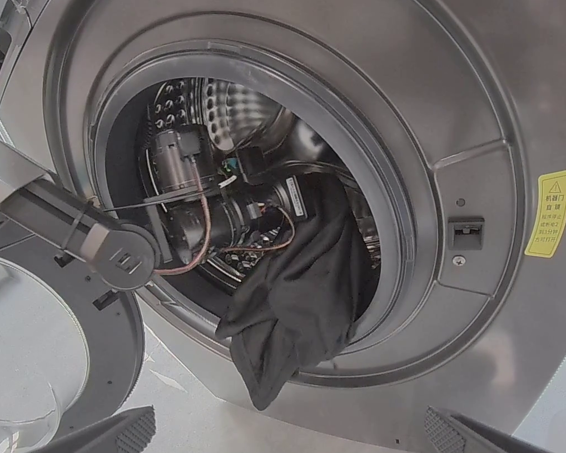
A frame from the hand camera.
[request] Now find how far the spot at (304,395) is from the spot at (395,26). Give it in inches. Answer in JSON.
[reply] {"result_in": 17}
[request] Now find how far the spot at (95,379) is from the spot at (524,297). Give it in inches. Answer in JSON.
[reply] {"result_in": 21}
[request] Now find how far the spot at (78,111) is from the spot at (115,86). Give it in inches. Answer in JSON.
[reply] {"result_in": 3}
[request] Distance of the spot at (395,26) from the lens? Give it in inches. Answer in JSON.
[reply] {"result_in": 5}
